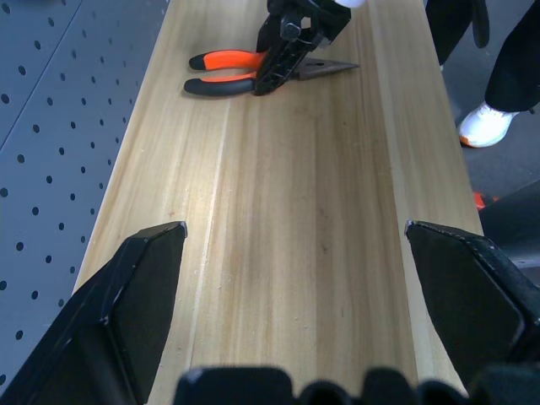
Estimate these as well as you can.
point (366, 267) z-depth: 24.4 centimetres
camera range to point (366, 138): 29.4 centimetres
more distant of point (119, 148) / point (207, 298): point (119, 148)
point (13, 54) camera range: 19.7 centimetres
